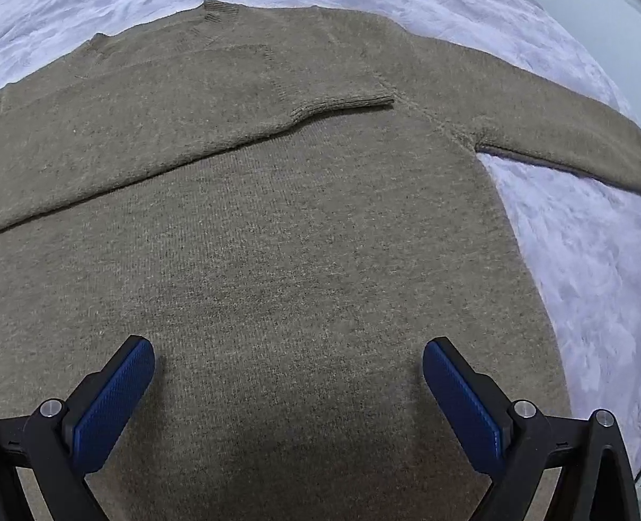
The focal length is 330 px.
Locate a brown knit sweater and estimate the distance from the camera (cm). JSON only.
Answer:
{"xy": [231, 253], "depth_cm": 14.6}

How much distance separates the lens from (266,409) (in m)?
0.118

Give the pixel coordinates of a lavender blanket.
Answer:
(576, 253)

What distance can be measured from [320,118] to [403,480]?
201 mm

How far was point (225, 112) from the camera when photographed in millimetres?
183

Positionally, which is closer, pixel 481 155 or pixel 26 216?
pixel 26 216

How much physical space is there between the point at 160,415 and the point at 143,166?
13.2 centimetres

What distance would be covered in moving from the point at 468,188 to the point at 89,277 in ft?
0.706

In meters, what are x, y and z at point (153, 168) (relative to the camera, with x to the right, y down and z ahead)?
(-0.093, -0.052, 0.161)

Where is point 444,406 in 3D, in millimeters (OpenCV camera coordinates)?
(43, 49, 97)

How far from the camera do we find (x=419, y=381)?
0.131 m

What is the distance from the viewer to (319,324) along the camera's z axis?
137 mm

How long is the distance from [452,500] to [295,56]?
0.963ft

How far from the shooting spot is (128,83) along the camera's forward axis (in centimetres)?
18.8

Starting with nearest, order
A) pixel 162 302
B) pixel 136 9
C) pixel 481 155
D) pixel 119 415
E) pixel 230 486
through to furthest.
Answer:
pixel 119 415 < pixel 230 486 < pixel 162 302 < pixel 481 155 < pixel 136 9

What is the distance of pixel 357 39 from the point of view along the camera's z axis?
0.235m

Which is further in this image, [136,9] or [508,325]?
[136,9]

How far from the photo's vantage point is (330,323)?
0.453ft

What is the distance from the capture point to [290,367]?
128 millimetres
